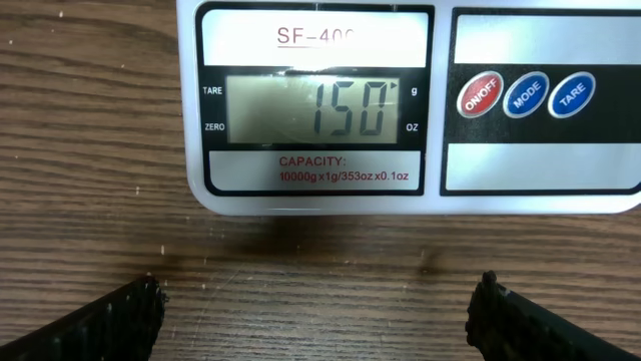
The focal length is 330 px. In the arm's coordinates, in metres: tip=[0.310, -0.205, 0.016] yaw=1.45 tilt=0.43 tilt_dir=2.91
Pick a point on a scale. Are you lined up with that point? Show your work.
Scale: at (446, 106)
Where the gripper would land: (315, 271)
Offset right in the image: about 0.038 m
Offset up in the image: about 0.057 m
Image right, in the arm's axes = (cos(yaw), sin(yaw)) = (cos(1.45), sin(1.45)) = (0.121, 0.993)
Image up, in the arm's axes = (-sin(yaw), cos(yaw)) = (-0.993, 0.121)
Move = offset right * image right + offset up * image up = 0.038 * (0.121, 0.993) + 0.057 * (-0.993, 0.121) = (-0.052, 0.045) m
New position = tip + move = (0.310, -0.205) + (-0.052, 0.045) = (0.258, -0.160) m
Distance to move = sqrt((-0.052)^2 + 0.045^2) = 0.069 m
Lined up (within 0.02 m)? 0.069 >= 0.02, so no
